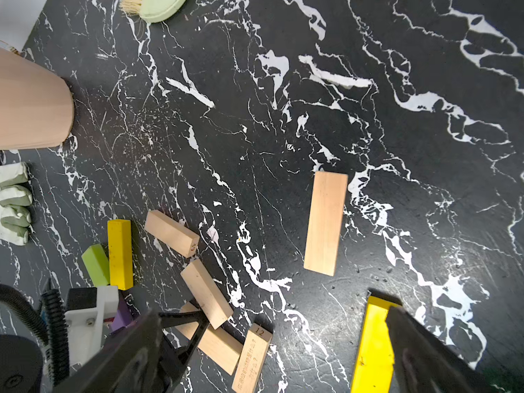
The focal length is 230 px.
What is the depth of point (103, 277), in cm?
33.8
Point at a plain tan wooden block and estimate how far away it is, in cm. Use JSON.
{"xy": [328, 195], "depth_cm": 21.5}
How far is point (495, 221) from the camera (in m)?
0.18
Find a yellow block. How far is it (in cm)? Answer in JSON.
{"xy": [118, 226], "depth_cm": 32.0}
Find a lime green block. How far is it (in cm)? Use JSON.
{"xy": [95, 259], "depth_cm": 34.2}
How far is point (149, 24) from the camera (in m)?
0.30
